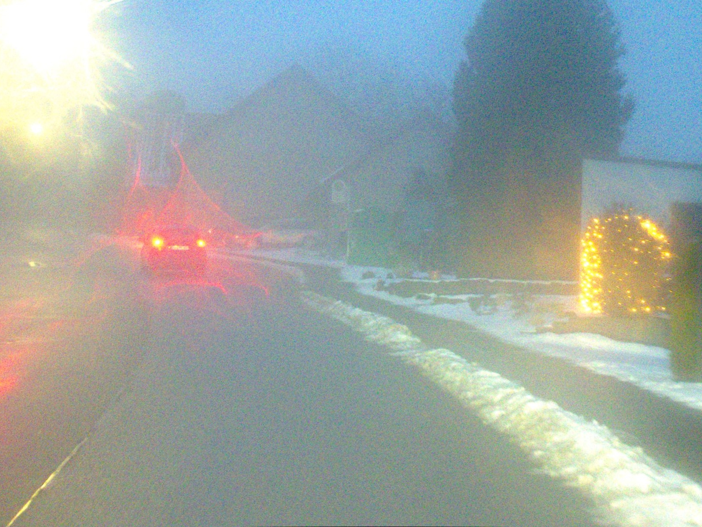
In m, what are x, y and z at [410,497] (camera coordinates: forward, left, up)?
(9.10, -0.36, -1.40)

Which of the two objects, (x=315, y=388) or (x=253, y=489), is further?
(x=315, y=388)

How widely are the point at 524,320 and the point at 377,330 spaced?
2.48 metres

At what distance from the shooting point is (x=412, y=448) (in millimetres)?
11015

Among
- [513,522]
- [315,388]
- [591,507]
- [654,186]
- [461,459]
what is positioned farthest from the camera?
[654,186]

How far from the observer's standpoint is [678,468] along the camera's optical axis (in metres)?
9.58

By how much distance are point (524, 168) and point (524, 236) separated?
1.75m

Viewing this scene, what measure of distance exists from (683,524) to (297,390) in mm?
7318

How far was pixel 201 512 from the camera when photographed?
331 inches

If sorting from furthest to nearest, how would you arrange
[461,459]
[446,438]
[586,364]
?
[586,364]
[446,438]
[461,459]

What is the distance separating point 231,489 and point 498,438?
3152 millimetres

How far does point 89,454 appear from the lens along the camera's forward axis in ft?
34.3

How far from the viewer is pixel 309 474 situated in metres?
9.78

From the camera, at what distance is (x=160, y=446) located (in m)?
10.9

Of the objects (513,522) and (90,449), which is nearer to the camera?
(513,522)

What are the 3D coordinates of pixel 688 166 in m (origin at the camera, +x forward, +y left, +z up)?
(33.49, -7.54, 2.15)

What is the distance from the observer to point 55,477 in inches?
373

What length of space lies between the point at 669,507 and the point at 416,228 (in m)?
44.4

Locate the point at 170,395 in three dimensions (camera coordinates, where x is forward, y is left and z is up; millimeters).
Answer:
(14373, 1722, -1246)

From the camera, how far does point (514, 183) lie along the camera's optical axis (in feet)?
129

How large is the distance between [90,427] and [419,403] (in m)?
3.47

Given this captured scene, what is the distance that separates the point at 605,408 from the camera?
13.3 metres

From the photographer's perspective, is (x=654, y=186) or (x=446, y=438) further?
(x=654, y=186)
